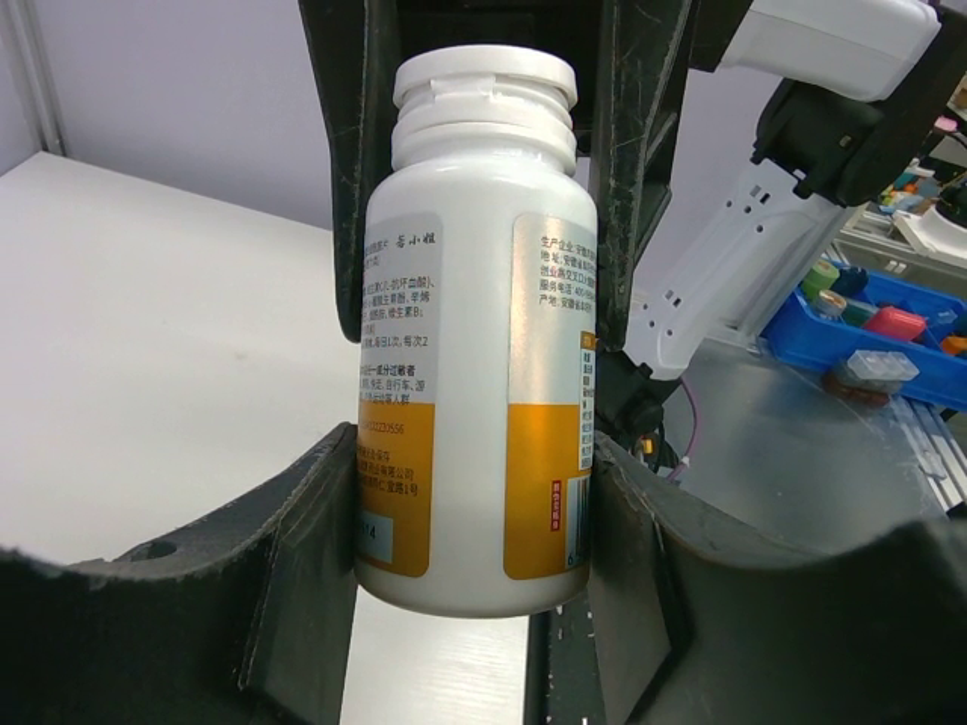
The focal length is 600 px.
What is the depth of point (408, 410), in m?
0.107
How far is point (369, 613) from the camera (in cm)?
47.1
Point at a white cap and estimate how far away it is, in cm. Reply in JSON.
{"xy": [525, 64], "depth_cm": 11.1}
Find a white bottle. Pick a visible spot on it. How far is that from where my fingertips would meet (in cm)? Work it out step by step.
Where the fingertips would meet: pixel (471, 438), depth ≈ 14.9 cm
White bottle: pixel (481, 237), depth ≈ 10.5 cm
Ahead = object depth - fingertip depth = 10.5 - 14.9 = -4.4 cm
Right of the fingertips ≈ 0.3 cm
Down from the fingertips ≈ -4.1 cm
Straight-line distance = √(ahead² + right² + down²) = √((-4.4)² + 0.3² + (-4.1)²) = 6.0 cm
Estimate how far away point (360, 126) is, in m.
0.130
